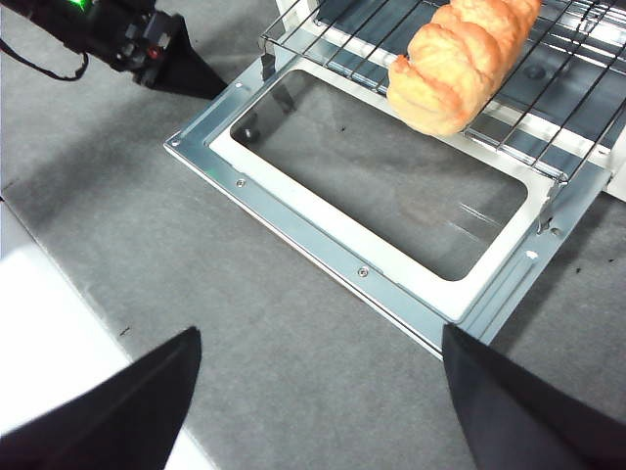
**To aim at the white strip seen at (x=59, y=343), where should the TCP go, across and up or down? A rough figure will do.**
0.20 m left; 0.13 m down

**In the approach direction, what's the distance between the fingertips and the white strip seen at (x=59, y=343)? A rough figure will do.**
0.19 m

